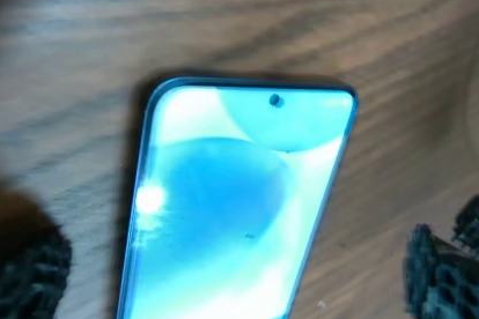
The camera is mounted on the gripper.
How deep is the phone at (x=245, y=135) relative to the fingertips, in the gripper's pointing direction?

0.024 meters.

